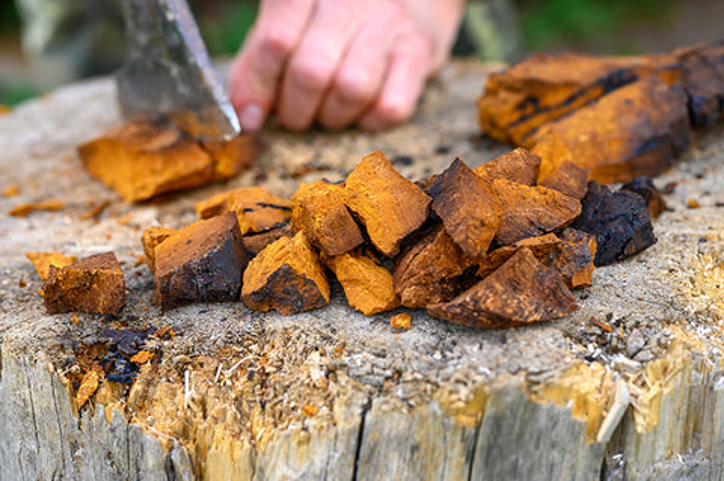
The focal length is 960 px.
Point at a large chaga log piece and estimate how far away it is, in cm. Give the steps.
Location: (549, 91)
Endpoints: (480, 115), (649, 59)
Span in the image = √((649 - 480)² + (115 - 59)²) = 178 px
Actual span ≈ 8.7 cm
Distance = focal length · actual span / span in the image = 960 · 8.7 / 178 = 46.9 cm
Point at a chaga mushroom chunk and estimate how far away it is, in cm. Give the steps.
Location: (156, 160)
Endpoints: (80, 157), (246, 163)
Span in the image = √((246 - 80)² + (163 - 157)²) = 166 px
Actual span ≈ 8.1 cm
Distance = focal length · actual span / span in the image = 960 · 8.1 / 166 = 46.8 cm
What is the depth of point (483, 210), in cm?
35.0
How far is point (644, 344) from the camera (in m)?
0.340
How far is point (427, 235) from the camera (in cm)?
36.1
